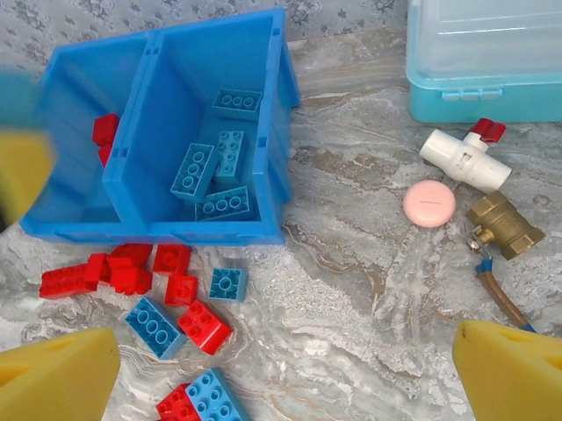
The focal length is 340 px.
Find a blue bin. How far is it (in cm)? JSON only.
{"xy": [161, 78], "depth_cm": 38.8}
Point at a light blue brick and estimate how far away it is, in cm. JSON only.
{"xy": [194, 177], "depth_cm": 38.3}
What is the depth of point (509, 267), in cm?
31.4
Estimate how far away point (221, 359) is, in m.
0.343
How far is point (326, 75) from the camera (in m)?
0.458
